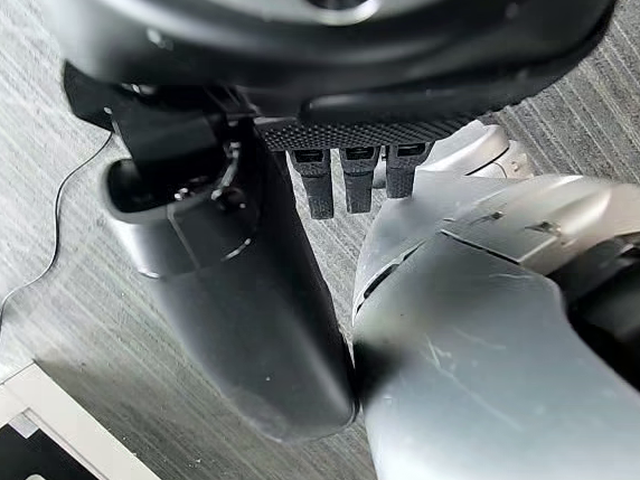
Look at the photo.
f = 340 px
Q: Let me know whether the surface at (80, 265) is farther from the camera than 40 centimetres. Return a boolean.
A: True
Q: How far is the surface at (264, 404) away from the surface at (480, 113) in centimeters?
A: 7.7
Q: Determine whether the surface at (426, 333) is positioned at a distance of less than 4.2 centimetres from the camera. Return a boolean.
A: False
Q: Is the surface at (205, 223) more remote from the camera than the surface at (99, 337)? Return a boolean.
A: False
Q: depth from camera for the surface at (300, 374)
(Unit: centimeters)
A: 7.7
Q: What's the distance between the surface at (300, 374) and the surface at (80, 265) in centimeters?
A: 102.4
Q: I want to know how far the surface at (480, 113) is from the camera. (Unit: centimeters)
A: 6.1
